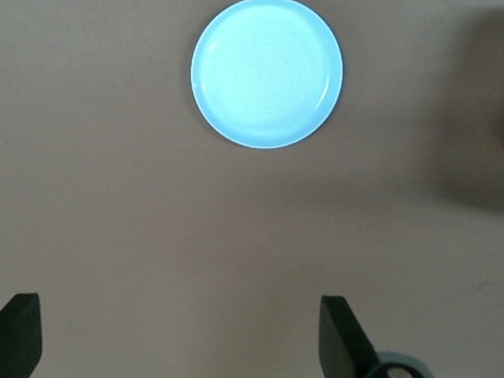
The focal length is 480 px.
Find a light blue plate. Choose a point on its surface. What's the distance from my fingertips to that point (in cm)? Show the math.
Where the fingertips would meet: pixel (179, 322), depth ≈ 16.4 cm
Light blue plate: pixel (267, 61), depth ≈ 59.3 cm
Forward = object depth − fingertip depth = 59.3 − 16.4 = 42.9 cm
Right of the fingertips ≈ 8.3 cm
Down from the fingertips ≈ -16.4 cm
Total distance = √(forward² + right² + down²) = √(42.9² + 8.3² + (-16.4)²) = 46.7 cm
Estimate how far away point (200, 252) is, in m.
0.648
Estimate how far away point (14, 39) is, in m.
0.606
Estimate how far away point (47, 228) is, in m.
0.650
